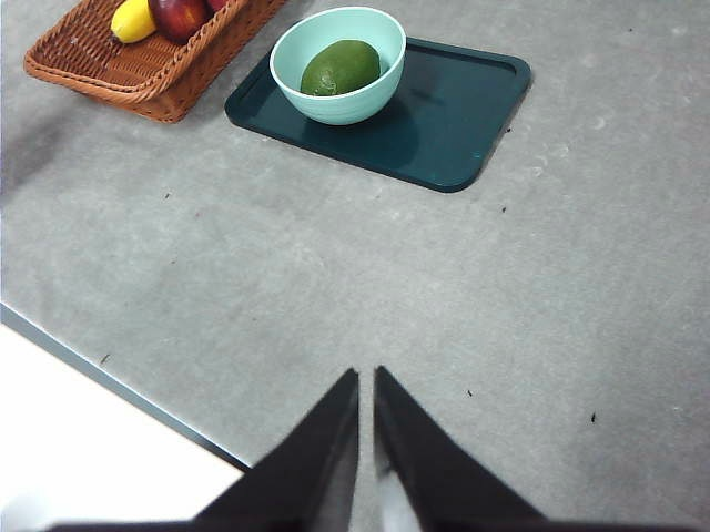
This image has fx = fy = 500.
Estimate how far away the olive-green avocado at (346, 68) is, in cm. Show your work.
Real size ≈ 6.6 cm
Edges: (305, 68), (379, 68)
Size in the image = 379 - 305 = 74 px
Depth = focal length × real size / size in the image = 500 × 6.6 / 74 = 44.6 cm
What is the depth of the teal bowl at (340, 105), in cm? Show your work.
Real size ≈ 11.6 cm
Edges: (270, 65), (403, 65)
Size in the image = 403 - 270 = 133 px
Depth = focal length × real size / size in the image = 500 × 11.6 / 133 = 43.6 cm
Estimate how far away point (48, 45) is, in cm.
52.5
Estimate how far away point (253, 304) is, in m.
0.390
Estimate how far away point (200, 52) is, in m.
0.478
